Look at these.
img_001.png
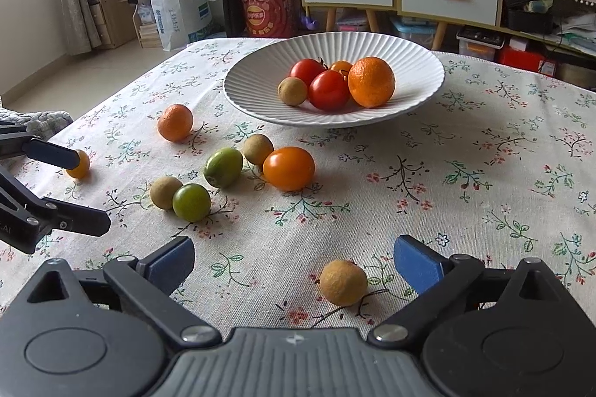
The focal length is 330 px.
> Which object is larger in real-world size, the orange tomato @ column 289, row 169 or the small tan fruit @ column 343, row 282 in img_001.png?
the orange tomato
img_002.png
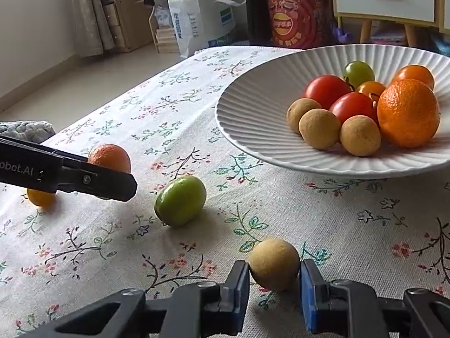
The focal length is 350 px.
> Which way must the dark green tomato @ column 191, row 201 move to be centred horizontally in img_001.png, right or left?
right
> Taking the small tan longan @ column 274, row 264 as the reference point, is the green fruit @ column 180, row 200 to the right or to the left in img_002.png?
left
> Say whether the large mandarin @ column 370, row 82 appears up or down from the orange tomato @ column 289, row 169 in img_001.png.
up
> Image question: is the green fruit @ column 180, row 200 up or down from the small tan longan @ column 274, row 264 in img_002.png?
up
